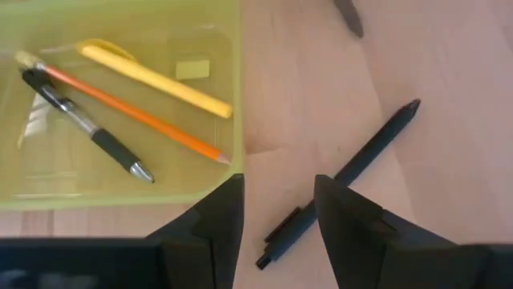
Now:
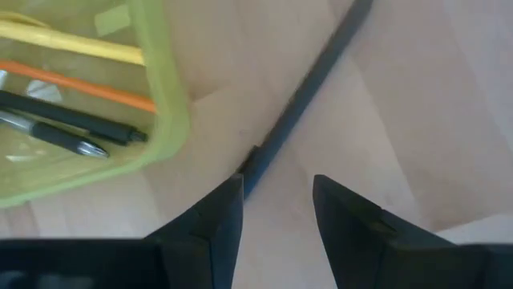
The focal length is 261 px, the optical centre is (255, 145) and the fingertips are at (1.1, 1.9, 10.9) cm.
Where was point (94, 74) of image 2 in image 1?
[164, 109]
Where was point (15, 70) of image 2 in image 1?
[86, 89]
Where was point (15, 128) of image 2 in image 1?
[79, 126]
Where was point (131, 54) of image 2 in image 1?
[210, 104]
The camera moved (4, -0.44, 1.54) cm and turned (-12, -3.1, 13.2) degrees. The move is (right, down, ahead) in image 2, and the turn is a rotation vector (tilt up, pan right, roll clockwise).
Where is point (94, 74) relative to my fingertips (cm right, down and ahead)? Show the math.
In image 1: (164, 109)
Lens distortion: small
Corrected for the turn = (164, 109) rotated by (12, 3.1, -13.2) degrees = (164, 74)
Parallax in x = 164 − 94 = 70 px
Pixels from centre = 164 − 255 = -91 px
Depth = (focal length × move right − pixels from centre × move ahead) ÷ parallax = (261 × 4 − (-91) × 1.54) ÷ 70 = (1044 − (-140.14)) ÷ 70 = 1184.14 ÷ 70 = 16.9 cm
Right of the camera = (x − centre x) × depth ÷ focal length = (94 − 255) × 16.9 ÷ 261 = -10.4 cm
Down from the camera = (y − centre y) × depth ÷ focal length = (74 − 145) × 16.9 ÷ 261 = -4.6 cm
Offset = (right, down, depth) − fingertips = (-10.4, -4.6, 16.9) − (1.1, 1.9, 10.9) = (-11.5, -6.5, 6.0) cm
Would closing now pinch that exact spot? no
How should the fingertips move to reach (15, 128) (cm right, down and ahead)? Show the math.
In image 1: (79, 126)
Lens distortion: small
Corrected for the turn = (79, 126) rotated by (12, 3.1, -13.2) degrees = (89, 111)
Parallax in x = 89 − 15 = 74 px
Pixels from centre = 89 − 255 = -166 px
Depth = (focal length × move right − pixels from centre × move ahead) ÷ parallax = (261 × 4 − (-166) × 1.54) ÷ 74 = (1044 − (-255.64)) ÷ 74 = 1299.64 ÷ 74 = 17.6 cm
Right of the camera ≈ -16.4 cm
Down from the camera ≈ -1.2 cm
Offset = (right, down, depth) − fingertips = (-16.4, -1.2, 17.6) − (1.1, 1.9, 10.9) = (-17.5, -3.1, 6.7) cm
Would closing now pinch that exact spot? no
